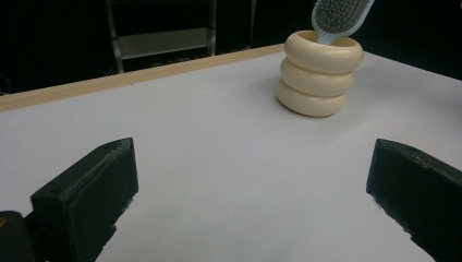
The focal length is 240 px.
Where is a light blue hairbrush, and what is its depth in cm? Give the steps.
Location: (337, 16)
Edge pixels: (312, 22), (363, 22)
Apparent span = 363 - 312 = 51 px
Real span ~ 6.3 cm
Depth = focal length * real span / apparent span = 240 * 6.3 / 51 = 29.6 cm
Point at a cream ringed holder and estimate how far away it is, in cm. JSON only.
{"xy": [319, 74], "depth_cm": 30.3}
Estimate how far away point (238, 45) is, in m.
2.202
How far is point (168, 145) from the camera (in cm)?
26.7
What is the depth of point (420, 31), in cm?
61.2
